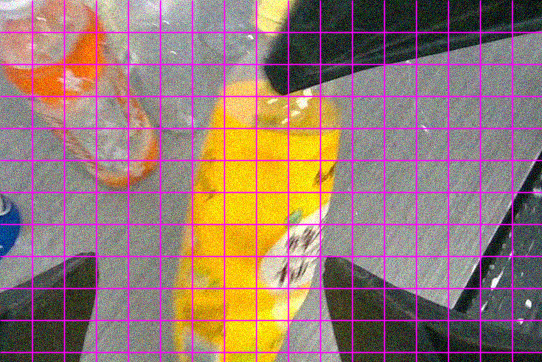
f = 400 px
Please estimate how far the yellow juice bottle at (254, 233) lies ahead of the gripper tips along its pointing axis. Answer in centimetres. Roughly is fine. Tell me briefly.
2 centimeters forward.
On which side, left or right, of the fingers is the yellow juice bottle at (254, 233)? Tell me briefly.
Easy: right.
